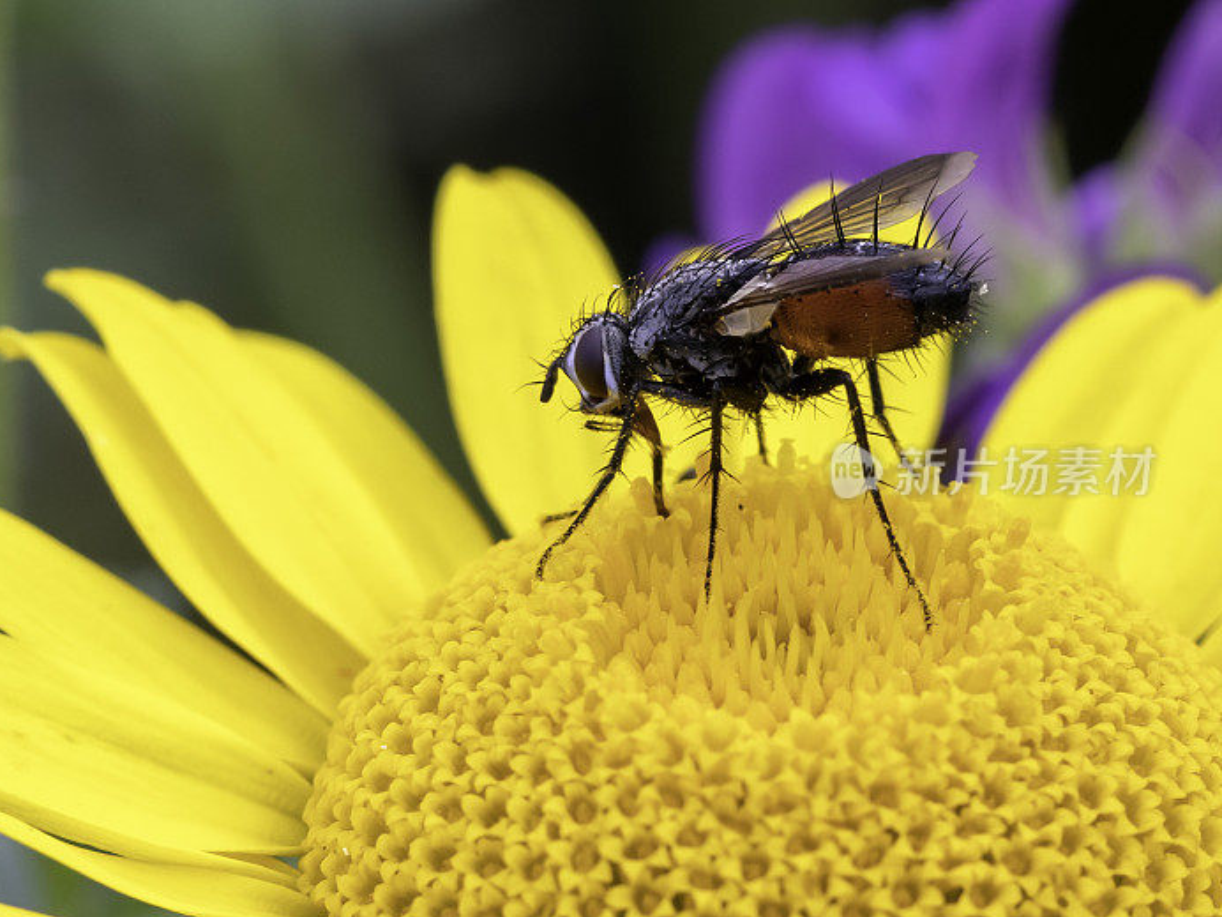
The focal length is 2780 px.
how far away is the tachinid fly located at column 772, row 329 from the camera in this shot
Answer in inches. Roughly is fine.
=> Approximately 2 inches.
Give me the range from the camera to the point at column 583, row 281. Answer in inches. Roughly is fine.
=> That's 2 inches.
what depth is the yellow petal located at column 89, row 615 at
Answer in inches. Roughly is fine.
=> 2 inches from the camera.
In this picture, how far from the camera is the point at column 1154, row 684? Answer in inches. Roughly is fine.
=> Roughly 2 inches from the viewpoint.
